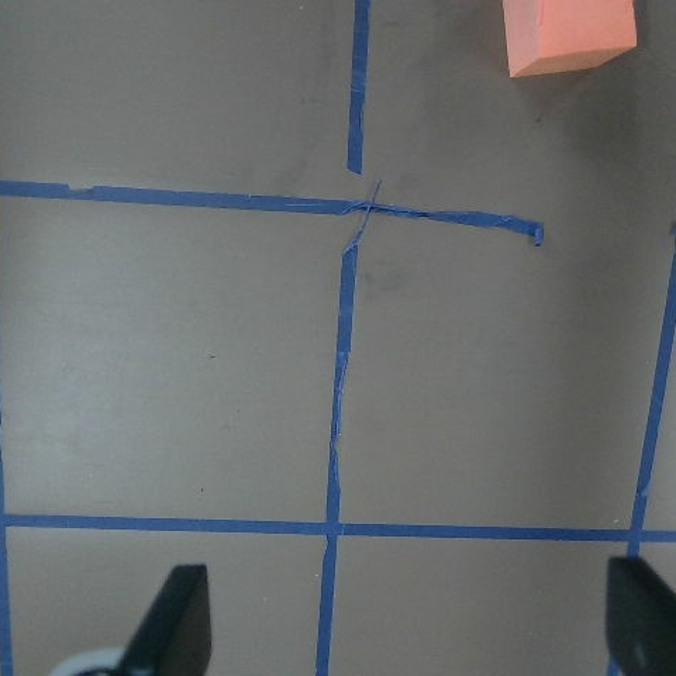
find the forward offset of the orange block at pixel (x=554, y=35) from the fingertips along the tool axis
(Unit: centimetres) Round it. 25 cm.
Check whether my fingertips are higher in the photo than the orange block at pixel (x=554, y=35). No.
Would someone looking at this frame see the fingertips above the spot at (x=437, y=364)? No.
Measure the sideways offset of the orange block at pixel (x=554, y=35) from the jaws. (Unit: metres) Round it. Right 0.10 m.
